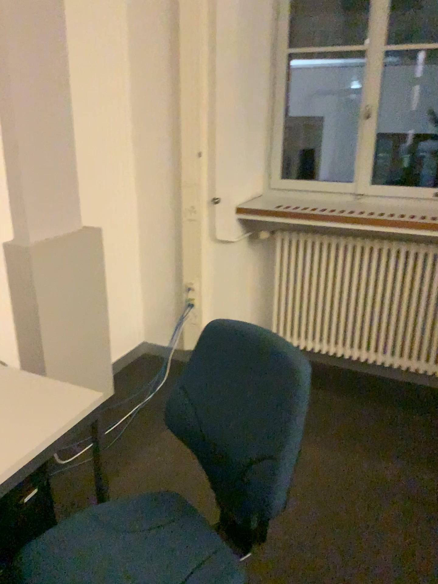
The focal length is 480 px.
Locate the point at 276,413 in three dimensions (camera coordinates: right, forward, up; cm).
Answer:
(12, 104, -27)

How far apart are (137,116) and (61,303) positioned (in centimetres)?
114

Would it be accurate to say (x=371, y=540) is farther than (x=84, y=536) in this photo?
Yes

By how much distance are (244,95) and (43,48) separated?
1.12 meters

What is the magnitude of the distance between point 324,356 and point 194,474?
49.3 inches

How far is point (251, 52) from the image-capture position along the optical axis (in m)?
2.75

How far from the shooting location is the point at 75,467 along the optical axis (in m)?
2.18

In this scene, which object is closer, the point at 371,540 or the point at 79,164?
the point at 371,540

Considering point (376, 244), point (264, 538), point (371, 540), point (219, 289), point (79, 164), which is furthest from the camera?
point (219, 289)

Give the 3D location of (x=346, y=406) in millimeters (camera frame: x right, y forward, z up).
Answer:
(701, 2641, -656)

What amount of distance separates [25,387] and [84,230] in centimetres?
114

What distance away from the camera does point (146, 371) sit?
115 inches

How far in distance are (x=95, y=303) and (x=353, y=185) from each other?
1.62 meters

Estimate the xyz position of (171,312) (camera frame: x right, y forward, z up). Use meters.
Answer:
(-0.30, 3.09, -0.17)

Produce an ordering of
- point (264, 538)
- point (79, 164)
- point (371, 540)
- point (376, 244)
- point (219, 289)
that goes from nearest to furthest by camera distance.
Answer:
point (264, 538)
point (371, 540)
point (79, 164)
point (376, 244)
point (219, 289)

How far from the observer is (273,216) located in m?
2.74

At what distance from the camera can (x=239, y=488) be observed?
1117 mm

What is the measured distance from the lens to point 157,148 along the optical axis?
2.74m

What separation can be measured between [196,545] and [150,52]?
2.38 meters

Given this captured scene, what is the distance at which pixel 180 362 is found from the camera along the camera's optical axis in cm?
289

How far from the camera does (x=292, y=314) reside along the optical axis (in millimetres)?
2998

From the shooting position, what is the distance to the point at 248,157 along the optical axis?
2883 millimetres

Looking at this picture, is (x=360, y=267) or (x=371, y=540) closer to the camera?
(x=371, y=540)
